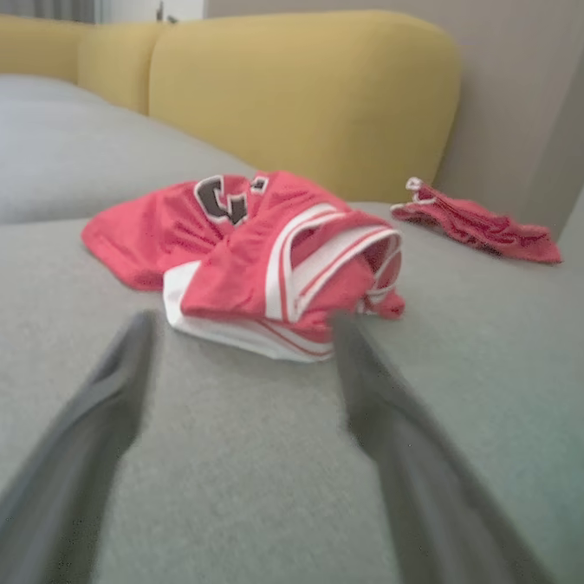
How much does the garment seen at <260, 255> measure along its longest side? Answer: about 10.6in
Depth of the garment seen at <260, 255> from the viewer? Answer: about 10.3in
